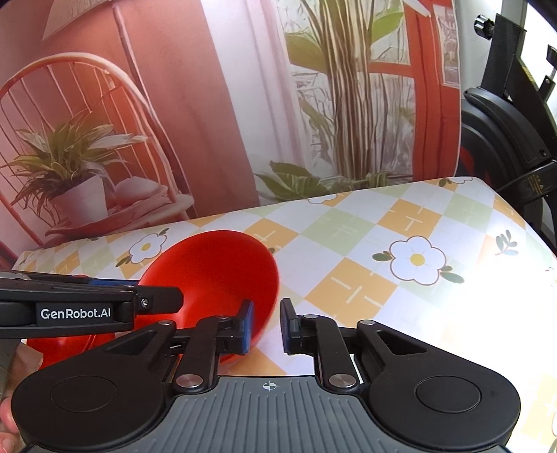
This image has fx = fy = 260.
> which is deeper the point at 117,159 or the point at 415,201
The point at 117,159
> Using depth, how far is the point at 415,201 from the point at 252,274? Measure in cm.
21.8 cm
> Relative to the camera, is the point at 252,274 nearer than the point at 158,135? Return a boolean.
True
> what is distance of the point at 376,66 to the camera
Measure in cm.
30.0 cm
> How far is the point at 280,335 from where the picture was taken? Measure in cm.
19.9 cm
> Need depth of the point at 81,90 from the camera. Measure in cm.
26.6 cm
